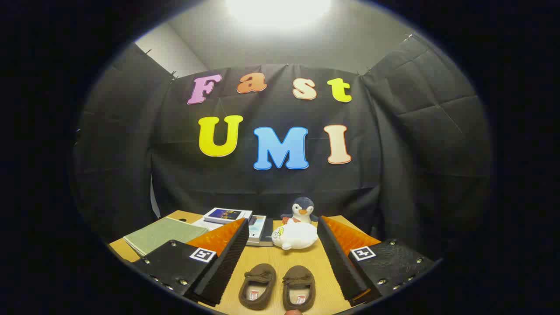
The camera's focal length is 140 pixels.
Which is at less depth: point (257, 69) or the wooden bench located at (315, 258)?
wooden bench located at (315, 258)
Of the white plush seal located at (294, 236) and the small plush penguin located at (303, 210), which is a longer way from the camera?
small plush penguin
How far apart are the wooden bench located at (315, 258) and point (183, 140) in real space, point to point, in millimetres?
1153
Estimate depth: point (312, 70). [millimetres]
965
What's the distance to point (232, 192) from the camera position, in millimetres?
903
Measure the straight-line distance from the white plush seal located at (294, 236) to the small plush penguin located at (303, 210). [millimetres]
158
